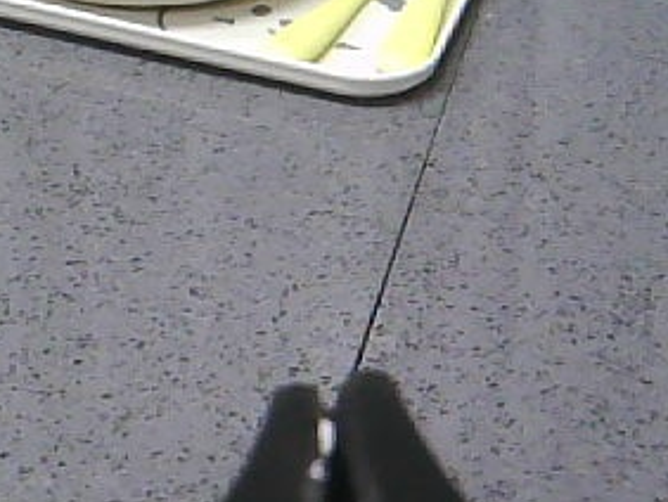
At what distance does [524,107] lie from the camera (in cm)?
48.2

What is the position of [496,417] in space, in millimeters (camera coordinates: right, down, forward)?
(47, 48, 344)

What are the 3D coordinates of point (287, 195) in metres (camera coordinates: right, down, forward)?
(-0.017, -0.020, 0.421)

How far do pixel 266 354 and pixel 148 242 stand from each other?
65mm

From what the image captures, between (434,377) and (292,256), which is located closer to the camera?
(434,377)

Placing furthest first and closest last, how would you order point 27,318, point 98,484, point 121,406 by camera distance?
point 27,318
point 121,406
point 98,484

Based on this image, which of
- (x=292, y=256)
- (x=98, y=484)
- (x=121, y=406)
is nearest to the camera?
(x=98, y=484)

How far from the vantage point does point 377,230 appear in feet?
1.341

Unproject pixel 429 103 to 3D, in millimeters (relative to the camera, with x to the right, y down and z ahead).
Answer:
(40, -61, 479)

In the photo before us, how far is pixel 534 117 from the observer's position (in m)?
0.477

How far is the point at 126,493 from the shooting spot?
1.024ft

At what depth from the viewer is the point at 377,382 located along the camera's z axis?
11.2cm

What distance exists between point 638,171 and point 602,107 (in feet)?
0.151

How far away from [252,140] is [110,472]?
16.7 cm

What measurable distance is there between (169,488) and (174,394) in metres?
0.034

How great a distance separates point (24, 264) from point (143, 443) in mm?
87

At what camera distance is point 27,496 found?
1.013ft

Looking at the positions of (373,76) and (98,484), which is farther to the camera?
(373,76)

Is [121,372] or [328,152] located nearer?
[121,372]

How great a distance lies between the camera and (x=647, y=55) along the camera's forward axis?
1.726 ft

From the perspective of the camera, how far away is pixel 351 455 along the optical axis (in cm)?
9.7

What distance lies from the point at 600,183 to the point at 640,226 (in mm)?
27

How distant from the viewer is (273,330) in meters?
0.365
